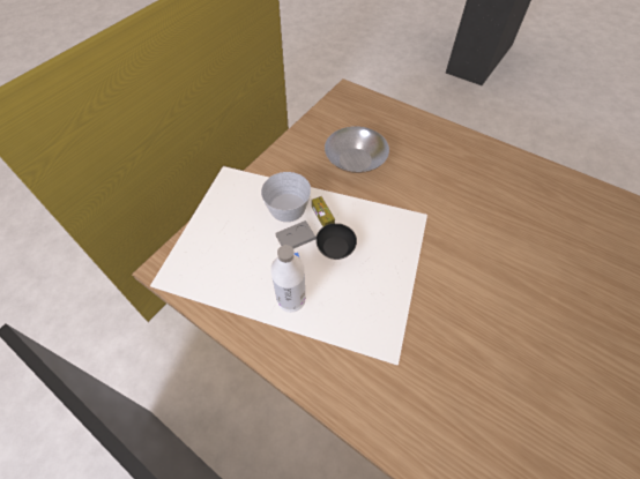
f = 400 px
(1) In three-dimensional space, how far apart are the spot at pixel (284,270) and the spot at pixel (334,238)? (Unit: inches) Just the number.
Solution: 10
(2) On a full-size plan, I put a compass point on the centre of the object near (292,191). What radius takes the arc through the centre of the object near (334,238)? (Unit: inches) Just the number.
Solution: 7
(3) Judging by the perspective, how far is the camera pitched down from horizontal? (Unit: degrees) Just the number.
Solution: 57
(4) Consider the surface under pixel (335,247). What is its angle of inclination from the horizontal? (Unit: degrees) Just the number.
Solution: 0
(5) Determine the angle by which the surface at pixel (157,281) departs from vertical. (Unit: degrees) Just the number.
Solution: 87
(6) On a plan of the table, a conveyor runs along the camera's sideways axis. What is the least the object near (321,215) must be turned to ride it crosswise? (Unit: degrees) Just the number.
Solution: 25
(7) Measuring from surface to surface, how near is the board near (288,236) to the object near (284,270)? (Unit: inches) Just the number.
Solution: 3
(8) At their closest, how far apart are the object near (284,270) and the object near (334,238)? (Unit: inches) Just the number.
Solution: 3
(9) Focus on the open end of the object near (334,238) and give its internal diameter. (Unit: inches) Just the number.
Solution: 4
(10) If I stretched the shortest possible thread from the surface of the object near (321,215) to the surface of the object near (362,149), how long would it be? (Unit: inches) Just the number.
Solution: 4
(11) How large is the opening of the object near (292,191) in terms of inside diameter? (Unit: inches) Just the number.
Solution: 5
